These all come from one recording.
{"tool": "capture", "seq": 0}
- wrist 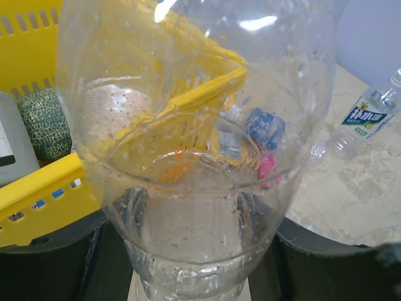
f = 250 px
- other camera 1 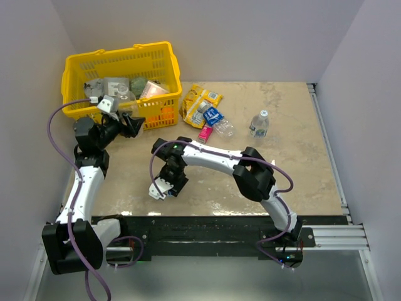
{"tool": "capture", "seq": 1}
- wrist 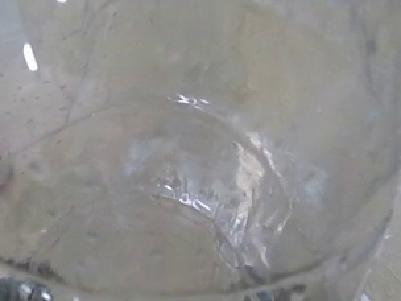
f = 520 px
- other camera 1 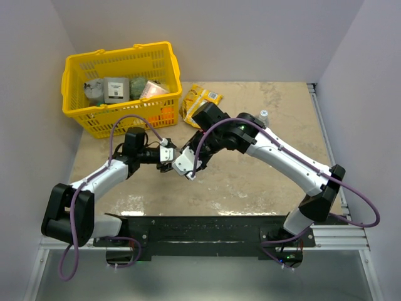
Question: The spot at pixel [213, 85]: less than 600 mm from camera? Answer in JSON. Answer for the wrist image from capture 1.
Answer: {"result": true}

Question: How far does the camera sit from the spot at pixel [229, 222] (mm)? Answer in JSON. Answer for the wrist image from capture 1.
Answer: {"result_mm": 262}

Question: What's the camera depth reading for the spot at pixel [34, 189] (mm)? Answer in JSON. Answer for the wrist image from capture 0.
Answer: {"result_mm": 158}

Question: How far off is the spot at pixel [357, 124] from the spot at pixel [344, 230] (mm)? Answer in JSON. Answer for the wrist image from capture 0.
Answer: {"result_mm": 209}

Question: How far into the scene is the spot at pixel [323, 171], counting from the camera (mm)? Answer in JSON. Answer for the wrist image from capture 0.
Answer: {"result_mm": 513}

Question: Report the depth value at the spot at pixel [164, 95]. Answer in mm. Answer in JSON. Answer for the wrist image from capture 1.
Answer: {"result_mm": 299}

